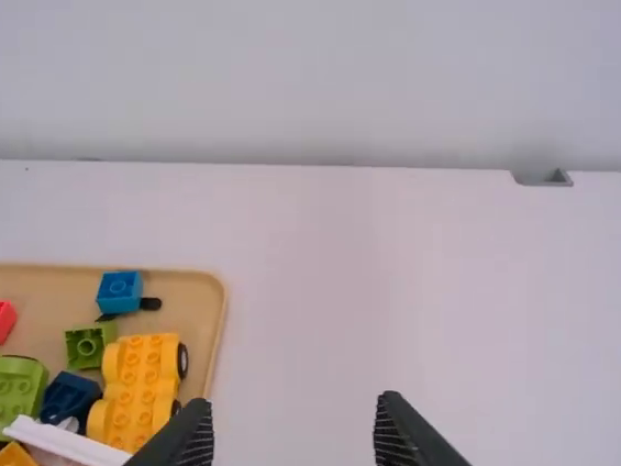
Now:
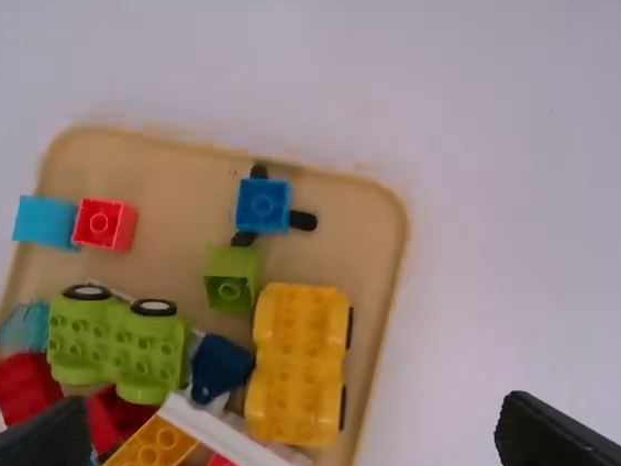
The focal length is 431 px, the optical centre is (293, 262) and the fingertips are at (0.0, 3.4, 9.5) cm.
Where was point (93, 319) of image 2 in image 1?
out of view
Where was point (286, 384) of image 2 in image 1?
[128, 406]
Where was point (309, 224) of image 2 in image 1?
[155, 305]
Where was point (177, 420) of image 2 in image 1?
[20, 434]
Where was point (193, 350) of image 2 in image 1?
[47, 385]
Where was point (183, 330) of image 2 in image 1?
[40, 372]
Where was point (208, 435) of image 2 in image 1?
[47, 441]
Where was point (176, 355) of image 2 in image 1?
[31, 394]
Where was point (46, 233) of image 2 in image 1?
out of view
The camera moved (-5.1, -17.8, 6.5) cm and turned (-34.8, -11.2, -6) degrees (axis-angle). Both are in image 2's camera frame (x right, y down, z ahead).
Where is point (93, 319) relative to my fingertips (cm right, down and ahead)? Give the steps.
In image 1: out of view, so can't triangulate
Depth: about 26.5 cm
Right of the camera = (x - centre x) * depth / focal length = (93 - 293) * 26.5 / 431 = -12.3 cm
Down from the camera = (y - centre y) * depth / focal length = (319 - 262) * 26.5 / 431 = 3.5 cm
From the fingertips = (right, down, depth) - fingertips = (-12.3, 3.5, 26.5) - (0.0, 3.4, 9.5) = (-12.3, 0.1, 17.0) cm
Would the fingertips close on that exact spot? no
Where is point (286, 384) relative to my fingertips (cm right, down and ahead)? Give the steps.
In image 1: (128, 406)
Lens distortion: small
With the camera's turn undone = (128, 406) rotated by (34.8, 11.2, 6) degrees = (222, 122)
Shift in y = 122 - 384 = -262 px
Pixels from centre = 122 - 262 = -140 px
Depth = (focal length * move down - pixels from centre * move ahead) / shift = (431 * (-17.8) - (-140) * 6.5) / (-262) = (-7671.8 - (-910)) / (-262) = -6761.8 / (-262) = 25.8 cm
Right of the camera = (x - centre x) * depth / focal length = (286 - 293) * 25.8 / 431 = -0.4 cm
Down from the camera = (y - centre y) * depth / focal length = (384 - 262) * 25.8 / 431 = 7.3 cm
From the fingertips = (right, down, depth) - fingertips = (-0.4, 7.3, 25.8) - (0.0, 3.4, 9.5) = (-0.4, 3.9, 16.3) cm
Would the fingertips close on that exact spot? no
